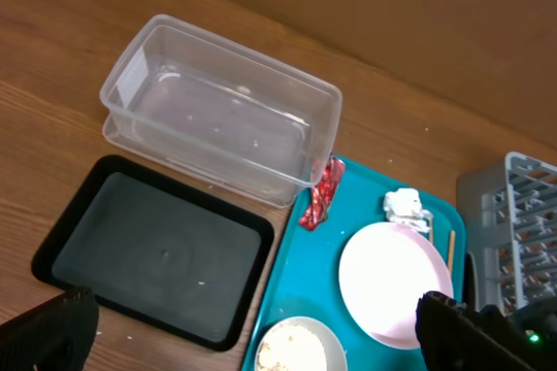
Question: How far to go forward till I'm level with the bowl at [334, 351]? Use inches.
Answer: ~9.0 in

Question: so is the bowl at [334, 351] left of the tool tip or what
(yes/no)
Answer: no

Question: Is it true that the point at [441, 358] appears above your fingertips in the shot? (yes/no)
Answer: no

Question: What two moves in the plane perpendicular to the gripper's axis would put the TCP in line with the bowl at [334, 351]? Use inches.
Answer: right 3.9 in / down 12.5 in

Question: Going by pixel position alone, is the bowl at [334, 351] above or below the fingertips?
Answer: below

